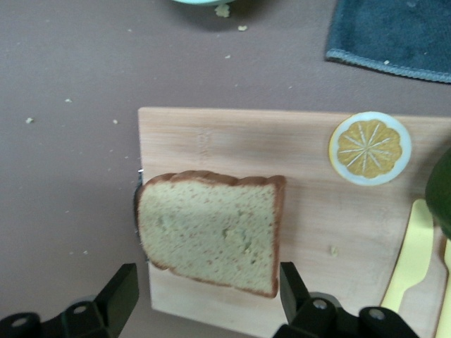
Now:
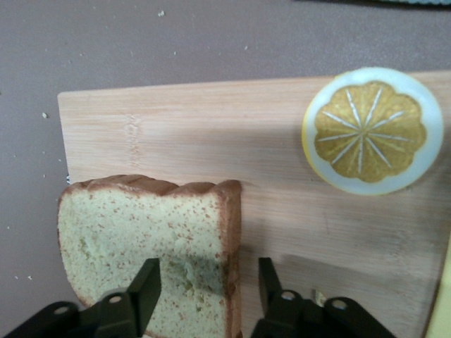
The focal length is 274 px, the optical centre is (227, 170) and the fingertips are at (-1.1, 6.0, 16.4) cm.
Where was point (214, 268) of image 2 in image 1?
[267, 233]
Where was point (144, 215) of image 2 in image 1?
[217, 199]
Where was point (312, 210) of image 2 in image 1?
[331, 195]
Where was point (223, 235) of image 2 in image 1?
[276, 211]
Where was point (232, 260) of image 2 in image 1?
[279, 227]
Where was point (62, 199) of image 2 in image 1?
[145, 188]
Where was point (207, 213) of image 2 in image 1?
[266, 197]
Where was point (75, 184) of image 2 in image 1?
[158, 177]
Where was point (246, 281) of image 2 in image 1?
[284, 242]
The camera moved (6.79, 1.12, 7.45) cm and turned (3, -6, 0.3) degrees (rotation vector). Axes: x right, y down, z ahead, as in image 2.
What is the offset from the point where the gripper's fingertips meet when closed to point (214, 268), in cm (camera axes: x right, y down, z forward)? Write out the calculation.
Same point in image 1: (267, 233)
Lens distortion: small
Without the rotation = (267, 233) rotated by (-3, 6, -0.3) degrees = (298, 250)
Shift in x = 298 - 214 = 84 px
Pixels from centre = 298 - 227 = 71 px
Depth = (focal length · move right - pixels from centre · move ahead) / shift = (274 · 6.79 - 71 · 7.45) / 84 = (1860.46 - 528.95) / 84 = 1331.51 / 84 = 15.9 cm
Right of the camera = (x - centre x) · depth / focal length = (214 - 227) · 15.9 / 274 = -0.8 cm
Down from the camera = (y - centre y) · depth / focal length = (268 - 170) · 15.9 / 274 = 5.7 cm
Offset = (right, down, depth) - fingertips = (-0.8, 5.7, 15.9) - (-1.1, 6.0, 16.4) = (0.3, -0.3, -0.5) cm
Between the fingers? yes
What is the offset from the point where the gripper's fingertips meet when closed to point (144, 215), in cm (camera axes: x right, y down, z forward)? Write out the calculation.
Same point in image 1: (217, 199)
Lens distortion: small
Without the rotation = (217, 199) rotated by (-3, 6, -0.3) degrees = (246, 214)
Shift in x = 246 - 144 = 102 px
Pixels from centre = 246 - 227 = 19 px
Depth = (focal length · move right - pixels from centre · move ahead) / shift = (274 · 6.79 - 19 · 7.45) / 102 = (1860.46 - 141.55) / 102 = 1718.91 / 102 = 16.9 cm
Right of the camera = (x - centre x) · depth / focal length = (144 - 227) · 16.9 / 274 = -5.1 cm
Down from the camera = (y - centre y) · depth / focal length = (215 - 170) · 16.9 / 274 = 2.8 cm
Offset = (right, down, depth) - fingertips = (-5.1, 2.8, 16.9) - (-1.1, 6.0, 16.4) = (-4.0, -3.2, 0.5) cm
Between the fingers? no
